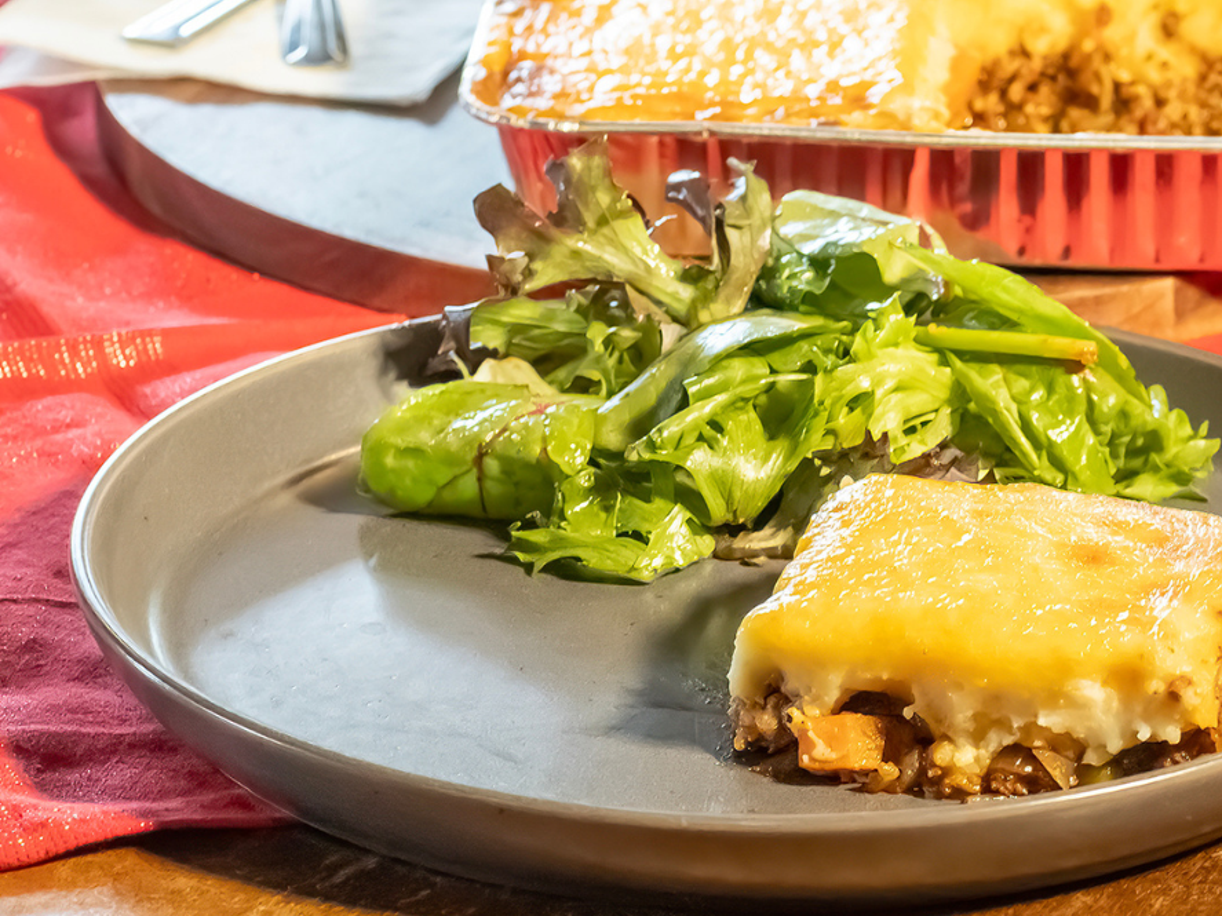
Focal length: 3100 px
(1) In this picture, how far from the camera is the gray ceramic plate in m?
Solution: 0.606 m.
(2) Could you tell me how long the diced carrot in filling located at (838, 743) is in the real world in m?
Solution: 0.016 m.
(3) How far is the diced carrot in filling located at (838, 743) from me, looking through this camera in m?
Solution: 0.566 m.
